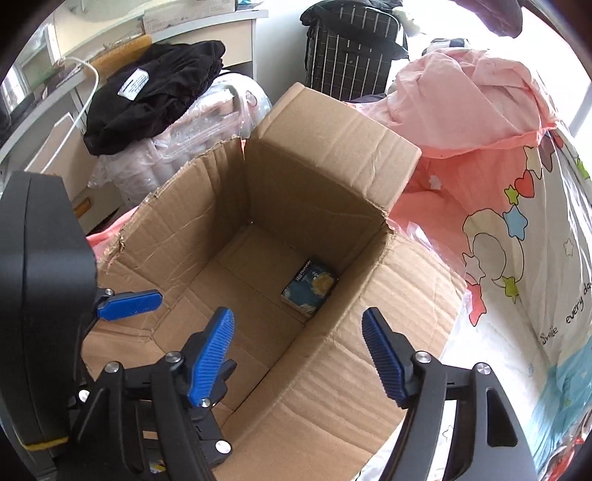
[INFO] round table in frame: no
